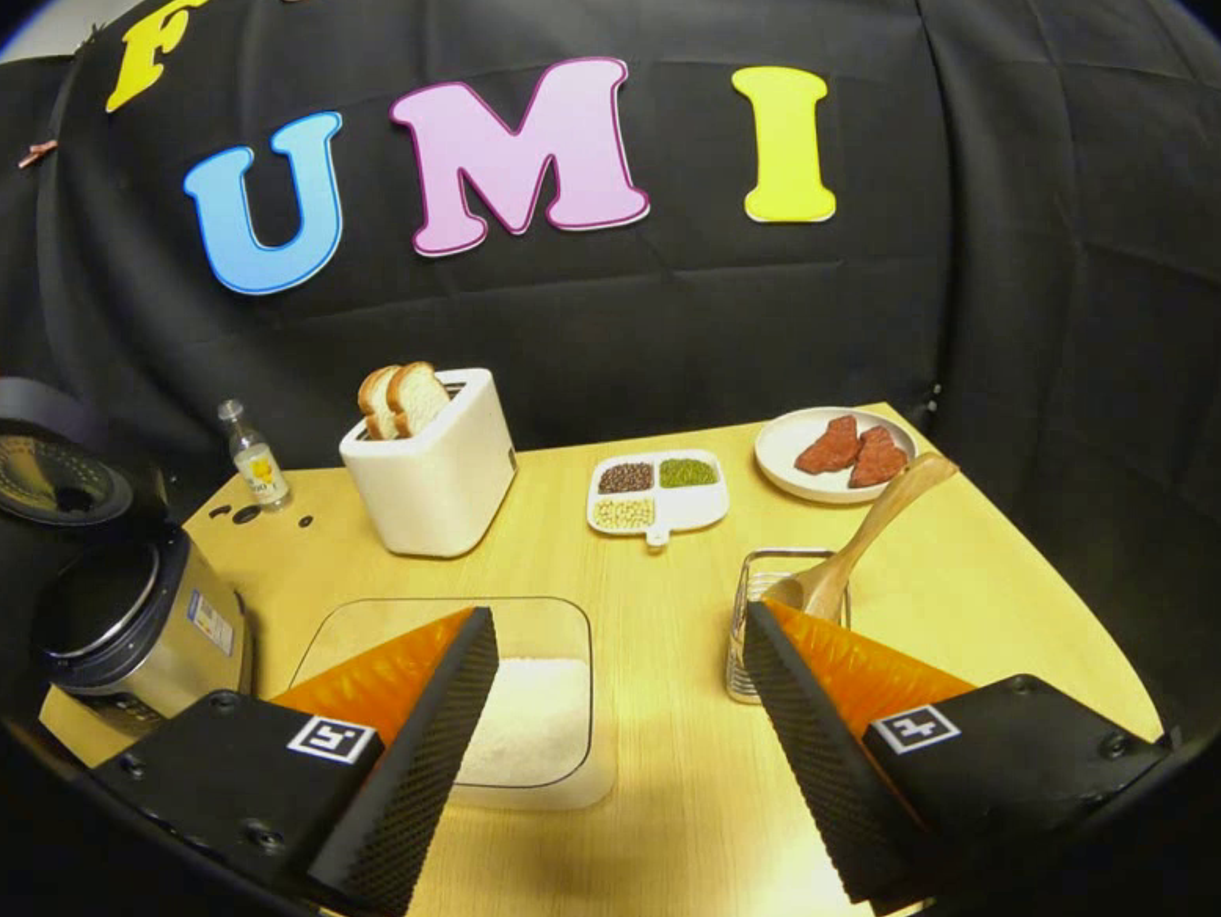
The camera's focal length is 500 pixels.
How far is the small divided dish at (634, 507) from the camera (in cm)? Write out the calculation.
True size: about 15.7 cm
Edges: (586, 507), (726, 493)
Size in the image = sqrt((726 - 586)^2 + (507 - 493)^2) = 141 px
Distance = focal length * true size / size in the image = 500 * 15.7 / 141 = 55.7 cm
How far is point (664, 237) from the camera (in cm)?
70.8
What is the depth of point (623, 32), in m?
0.581
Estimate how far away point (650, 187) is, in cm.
67.9
